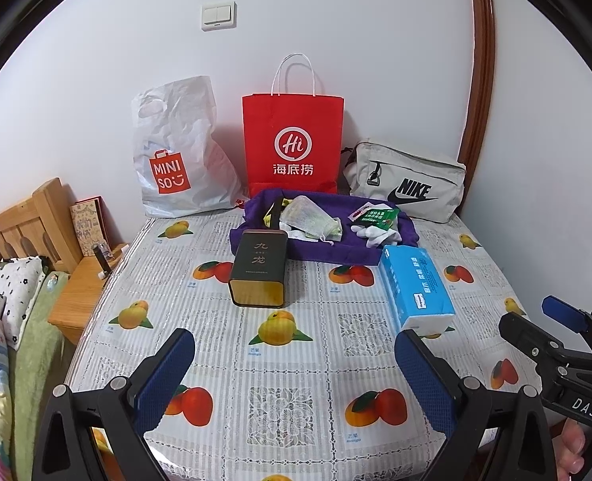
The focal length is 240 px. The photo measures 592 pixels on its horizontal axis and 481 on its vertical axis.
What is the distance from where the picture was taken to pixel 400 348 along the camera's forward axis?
9.9cm

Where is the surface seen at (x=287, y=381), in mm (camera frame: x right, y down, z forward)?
(-11, 175, 269)

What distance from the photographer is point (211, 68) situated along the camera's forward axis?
503 mm

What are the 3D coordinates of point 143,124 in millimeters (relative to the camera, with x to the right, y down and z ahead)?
(-308, -246, 388)

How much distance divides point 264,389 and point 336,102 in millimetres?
558

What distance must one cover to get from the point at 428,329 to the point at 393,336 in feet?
0.186

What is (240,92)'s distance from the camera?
0.557 m

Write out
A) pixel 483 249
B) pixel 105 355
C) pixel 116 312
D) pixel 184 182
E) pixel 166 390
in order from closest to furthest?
pixel 166 390 < pixel 105 355 < pixel 116 312 < pixel 184 182 < pixel 483 249

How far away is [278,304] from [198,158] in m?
0.334

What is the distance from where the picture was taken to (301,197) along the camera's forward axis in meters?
0.521

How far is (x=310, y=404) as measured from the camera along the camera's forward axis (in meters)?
0.245

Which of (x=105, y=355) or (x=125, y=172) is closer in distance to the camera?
(x=105, y=355)

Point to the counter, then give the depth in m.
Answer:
(220, 367), 0.277 m

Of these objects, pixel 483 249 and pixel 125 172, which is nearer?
pixel 483 249

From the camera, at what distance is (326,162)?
56.4 cm

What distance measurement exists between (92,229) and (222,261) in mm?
638

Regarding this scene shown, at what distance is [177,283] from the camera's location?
1.283 feet

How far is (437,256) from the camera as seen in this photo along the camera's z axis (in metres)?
0.477
